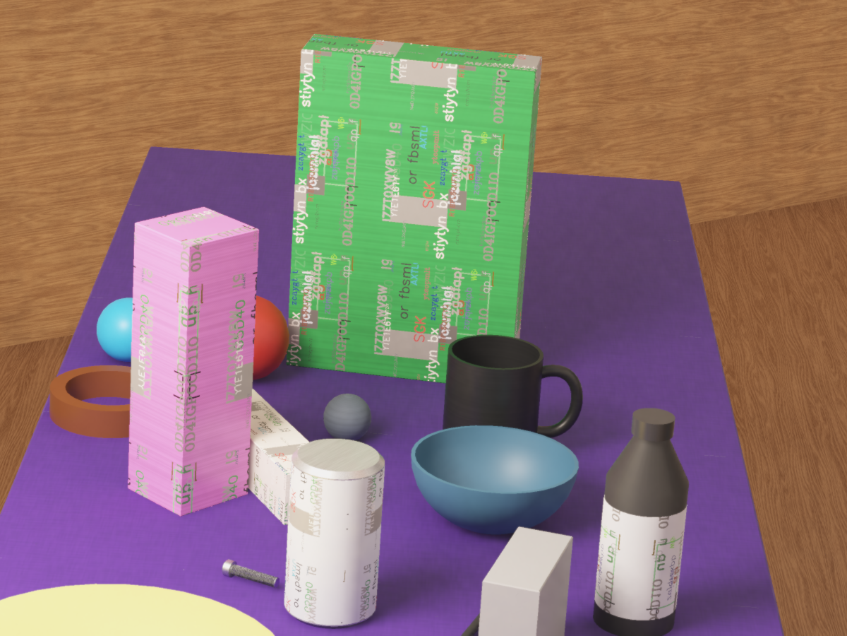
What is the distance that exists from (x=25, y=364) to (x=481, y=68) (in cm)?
247.8

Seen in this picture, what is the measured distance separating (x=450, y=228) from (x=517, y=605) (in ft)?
1.862

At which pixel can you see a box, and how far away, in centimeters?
[192,359], 200.4 centimeters

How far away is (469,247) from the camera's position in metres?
2.290

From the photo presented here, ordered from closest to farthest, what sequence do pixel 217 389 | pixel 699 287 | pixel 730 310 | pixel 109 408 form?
pixel 217 389, pixel 109 408, pixel 699 287, pixel 730 310

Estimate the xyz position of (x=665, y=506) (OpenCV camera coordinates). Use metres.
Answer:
(0.170, 0.132, 1.867)

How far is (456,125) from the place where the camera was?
225.5cm

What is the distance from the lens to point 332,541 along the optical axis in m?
1.858

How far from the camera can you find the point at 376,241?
90.60 inches

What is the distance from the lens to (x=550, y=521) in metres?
2.079

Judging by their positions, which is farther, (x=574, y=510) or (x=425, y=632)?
(x=574, y=510)

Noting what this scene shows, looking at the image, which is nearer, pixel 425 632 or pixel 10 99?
pixel 425 632

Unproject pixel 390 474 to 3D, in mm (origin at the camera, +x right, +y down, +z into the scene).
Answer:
(-27, 126, 2145)

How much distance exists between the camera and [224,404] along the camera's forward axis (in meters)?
2.043

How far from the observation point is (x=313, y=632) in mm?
1880

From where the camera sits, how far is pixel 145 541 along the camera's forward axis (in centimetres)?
200.1

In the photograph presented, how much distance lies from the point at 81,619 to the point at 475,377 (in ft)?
1.406

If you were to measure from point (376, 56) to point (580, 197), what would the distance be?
66.1 cm
